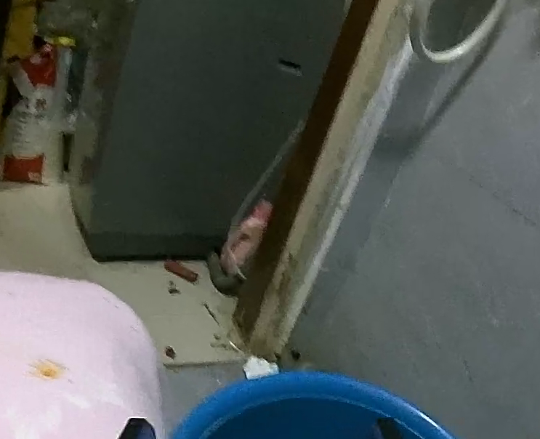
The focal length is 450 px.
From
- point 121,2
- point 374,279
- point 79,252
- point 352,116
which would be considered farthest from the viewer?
point 79,252

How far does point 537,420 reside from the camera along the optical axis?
0.51 metres

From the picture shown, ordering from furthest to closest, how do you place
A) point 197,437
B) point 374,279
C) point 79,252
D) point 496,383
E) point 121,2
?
point 79,252 > point 121,2 > point 374,279 > point 496,383 > point 197,437

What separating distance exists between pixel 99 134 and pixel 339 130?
0.58 metres

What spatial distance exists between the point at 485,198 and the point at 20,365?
682mm

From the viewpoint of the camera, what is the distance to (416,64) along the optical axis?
73.8 cm

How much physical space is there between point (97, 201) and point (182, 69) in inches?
14.62

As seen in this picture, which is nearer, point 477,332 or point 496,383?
point 496,383

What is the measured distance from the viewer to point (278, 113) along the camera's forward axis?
44.31 inches

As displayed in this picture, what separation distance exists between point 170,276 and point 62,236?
0.34m

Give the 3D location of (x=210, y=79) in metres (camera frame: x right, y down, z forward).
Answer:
(-0.134, -0.329, 0.997)

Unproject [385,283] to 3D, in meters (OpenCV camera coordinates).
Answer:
(0.224, 0.118, 0.837)

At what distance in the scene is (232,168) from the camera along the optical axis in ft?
3.74

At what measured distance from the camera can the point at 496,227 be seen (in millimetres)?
641

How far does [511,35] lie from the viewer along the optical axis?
24.80 inches

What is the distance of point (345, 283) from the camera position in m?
0.93

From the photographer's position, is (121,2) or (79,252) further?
(79,252)

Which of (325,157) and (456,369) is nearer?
(456,369)

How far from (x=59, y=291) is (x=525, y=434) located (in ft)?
2.09

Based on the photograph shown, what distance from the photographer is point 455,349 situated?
0.67m

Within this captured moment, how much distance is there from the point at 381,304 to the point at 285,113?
0.56 metres

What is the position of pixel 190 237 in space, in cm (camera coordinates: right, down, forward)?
(-21.4, 4.5, 118.9)

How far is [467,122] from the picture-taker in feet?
2.32
